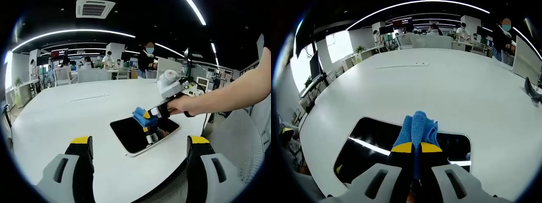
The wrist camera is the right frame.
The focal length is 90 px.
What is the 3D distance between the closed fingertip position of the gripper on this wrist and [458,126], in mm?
88

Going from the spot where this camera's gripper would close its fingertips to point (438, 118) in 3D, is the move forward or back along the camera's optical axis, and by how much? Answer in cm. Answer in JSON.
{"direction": "forward", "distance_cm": 5.3}

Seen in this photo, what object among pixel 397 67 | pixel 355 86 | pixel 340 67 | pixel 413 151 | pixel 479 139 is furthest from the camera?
pixel 340 67

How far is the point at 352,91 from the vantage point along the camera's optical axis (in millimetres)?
323

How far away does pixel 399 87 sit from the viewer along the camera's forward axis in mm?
292

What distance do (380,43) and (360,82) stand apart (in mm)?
4470

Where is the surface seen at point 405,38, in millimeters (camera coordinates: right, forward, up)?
(-163, 1704, 1533)

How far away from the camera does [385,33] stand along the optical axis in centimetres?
279.5

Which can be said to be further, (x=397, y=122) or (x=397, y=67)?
(x=397, y=67)

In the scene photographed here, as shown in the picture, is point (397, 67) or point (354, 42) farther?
point (354, 42)

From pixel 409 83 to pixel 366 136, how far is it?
0.21m

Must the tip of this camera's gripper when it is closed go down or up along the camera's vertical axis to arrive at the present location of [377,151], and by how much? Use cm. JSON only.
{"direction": "down", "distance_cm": 3.3}

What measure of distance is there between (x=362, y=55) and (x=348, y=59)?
3.711ft

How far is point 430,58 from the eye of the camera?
51.7cm

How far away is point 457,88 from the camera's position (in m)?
0.25

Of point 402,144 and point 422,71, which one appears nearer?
point 402,144

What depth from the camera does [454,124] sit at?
0.537 feet

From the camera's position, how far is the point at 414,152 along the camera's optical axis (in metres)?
0.09

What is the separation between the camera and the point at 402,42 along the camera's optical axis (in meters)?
1.80

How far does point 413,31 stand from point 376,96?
88.26 inches

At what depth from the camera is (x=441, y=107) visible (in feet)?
0.66

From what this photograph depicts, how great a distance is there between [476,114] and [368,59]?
1055 millimetres

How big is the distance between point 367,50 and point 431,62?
12.648 ft

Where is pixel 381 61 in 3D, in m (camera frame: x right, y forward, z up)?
(-0.249, 0.640, 0.342)

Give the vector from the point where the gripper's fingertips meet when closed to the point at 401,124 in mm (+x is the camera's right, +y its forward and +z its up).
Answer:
(-33, 52, 11)

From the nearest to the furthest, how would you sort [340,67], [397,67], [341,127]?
[341,127] → [397,67] → [340,67]

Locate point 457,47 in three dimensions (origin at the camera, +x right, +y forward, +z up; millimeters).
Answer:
(1322, 1980, 1614)
